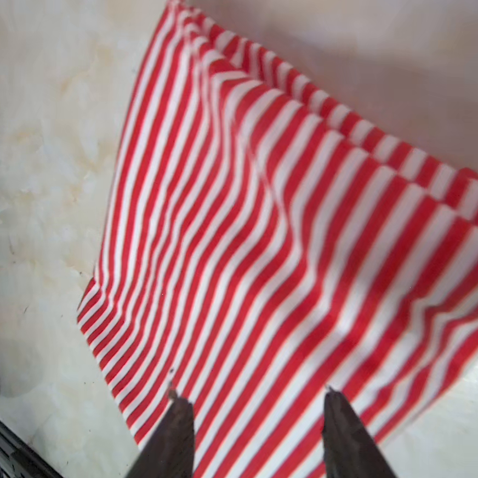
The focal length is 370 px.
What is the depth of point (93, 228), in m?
0.274
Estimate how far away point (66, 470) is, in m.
0.403
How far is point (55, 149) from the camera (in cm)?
28.9
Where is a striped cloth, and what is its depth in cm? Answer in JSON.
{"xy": [306, 262], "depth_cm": 13.4}
